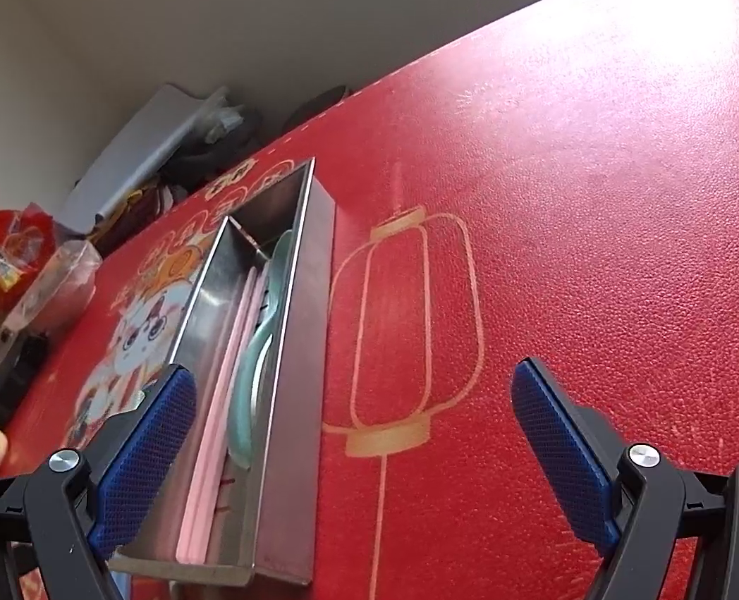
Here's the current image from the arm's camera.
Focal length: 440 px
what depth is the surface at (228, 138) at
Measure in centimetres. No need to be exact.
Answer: 104 centimetres
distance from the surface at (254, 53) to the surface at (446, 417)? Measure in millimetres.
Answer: 1271 millimetres
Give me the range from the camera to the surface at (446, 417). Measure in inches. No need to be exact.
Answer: 6 inches
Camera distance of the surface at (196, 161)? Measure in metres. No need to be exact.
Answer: 1.03 metres
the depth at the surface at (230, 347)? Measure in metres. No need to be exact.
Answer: 0.28 metres
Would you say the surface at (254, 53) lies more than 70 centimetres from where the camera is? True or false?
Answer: true
